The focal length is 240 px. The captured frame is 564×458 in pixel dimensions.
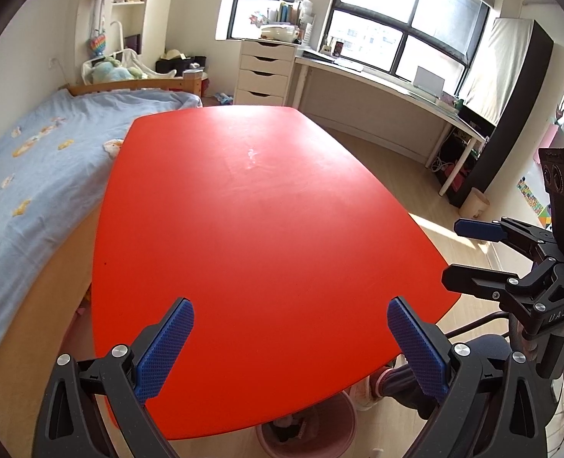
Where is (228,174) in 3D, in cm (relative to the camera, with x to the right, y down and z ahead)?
(-9.3, -9.4, 39.2)

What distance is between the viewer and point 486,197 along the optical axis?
1.278 metres

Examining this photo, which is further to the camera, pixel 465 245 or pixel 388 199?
pixel 465 245

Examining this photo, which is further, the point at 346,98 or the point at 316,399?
the point at 346,98

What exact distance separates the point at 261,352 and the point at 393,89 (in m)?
1.505

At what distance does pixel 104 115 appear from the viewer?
0.678 m

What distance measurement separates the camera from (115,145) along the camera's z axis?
1.668 ft

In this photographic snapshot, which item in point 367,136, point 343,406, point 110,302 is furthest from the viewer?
point 367,136

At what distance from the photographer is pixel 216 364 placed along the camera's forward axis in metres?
0.189

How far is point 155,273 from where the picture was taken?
0.793 feet

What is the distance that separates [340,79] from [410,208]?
1.183 m

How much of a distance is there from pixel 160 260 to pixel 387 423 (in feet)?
2.551

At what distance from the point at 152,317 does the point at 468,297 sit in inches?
52.18

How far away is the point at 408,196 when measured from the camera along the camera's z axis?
1.419 m

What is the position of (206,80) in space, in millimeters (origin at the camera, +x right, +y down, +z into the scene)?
(-694, -1351, 1750)

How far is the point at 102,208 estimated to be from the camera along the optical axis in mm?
290

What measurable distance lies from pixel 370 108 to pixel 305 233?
1860 mm

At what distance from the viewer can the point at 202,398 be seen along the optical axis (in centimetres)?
16.2

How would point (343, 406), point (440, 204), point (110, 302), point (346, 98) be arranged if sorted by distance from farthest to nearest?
point (346, 98) > point (440, 204) > point (343, 406) > point (110, 302)

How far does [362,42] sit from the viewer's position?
1.473m

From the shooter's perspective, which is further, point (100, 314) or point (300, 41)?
point (300, 41)

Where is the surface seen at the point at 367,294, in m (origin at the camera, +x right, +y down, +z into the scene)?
(0.106, 0.081, 0.272)

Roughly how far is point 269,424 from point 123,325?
0.504 metres
